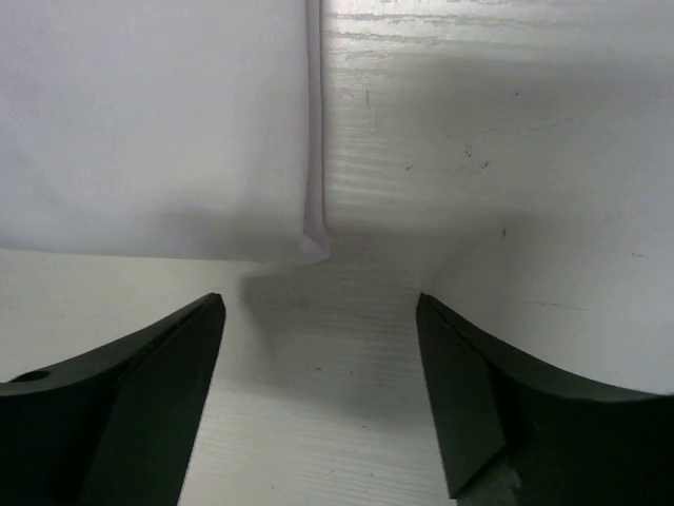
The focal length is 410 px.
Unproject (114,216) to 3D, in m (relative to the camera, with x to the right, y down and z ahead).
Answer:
(-0.087, -0.017, 0.160)

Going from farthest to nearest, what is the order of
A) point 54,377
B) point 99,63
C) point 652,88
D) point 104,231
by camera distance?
1. point 104,231
2. point 99,63
3. point 652,88
4. point 54,377

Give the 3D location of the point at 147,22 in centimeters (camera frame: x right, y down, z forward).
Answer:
(-5.9, -7.4, 12.7)

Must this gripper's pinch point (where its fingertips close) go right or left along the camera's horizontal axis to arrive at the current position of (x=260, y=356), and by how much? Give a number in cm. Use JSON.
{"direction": "left", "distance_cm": 2.6}

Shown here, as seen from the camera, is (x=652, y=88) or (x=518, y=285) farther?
(x=518, y=285)

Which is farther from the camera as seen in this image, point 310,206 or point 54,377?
point 310,206

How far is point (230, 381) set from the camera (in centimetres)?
18.5

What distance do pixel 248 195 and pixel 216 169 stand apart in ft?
0.046

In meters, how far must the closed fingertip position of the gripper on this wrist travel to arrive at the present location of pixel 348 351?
0.028

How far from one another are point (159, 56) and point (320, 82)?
5.4cm

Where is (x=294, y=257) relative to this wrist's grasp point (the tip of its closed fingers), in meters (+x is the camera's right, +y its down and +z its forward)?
(-0.010, -0.017, 0.003)

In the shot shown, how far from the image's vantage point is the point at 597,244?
0.424 ft

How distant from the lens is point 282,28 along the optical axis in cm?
12.1

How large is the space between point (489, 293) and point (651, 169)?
59 millimetres

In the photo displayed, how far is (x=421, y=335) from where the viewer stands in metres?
0.138

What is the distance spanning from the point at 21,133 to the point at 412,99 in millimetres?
144

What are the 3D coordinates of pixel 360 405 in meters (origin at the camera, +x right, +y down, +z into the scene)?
(0.010, 0.062, 0.176)

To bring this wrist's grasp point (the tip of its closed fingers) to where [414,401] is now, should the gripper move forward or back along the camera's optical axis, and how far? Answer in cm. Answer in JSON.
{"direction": "forward", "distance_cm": 2.0}

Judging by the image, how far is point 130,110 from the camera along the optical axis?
5.54 inches

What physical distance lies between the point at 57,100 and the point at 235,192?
0.071 meters

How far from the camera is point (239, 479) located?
0.214m

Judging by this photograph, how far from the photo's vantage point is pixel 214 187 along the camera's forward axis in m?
0.147

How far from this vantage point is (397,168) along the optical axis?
132 mm

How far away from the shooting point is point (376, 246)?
0.473 feet

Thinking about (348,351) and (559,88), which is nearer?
(559,88)

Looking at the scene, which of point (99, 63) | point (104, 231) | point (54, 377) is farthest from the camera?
point (104, 231)

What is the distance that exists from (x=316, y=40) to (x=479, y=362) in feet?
0.325
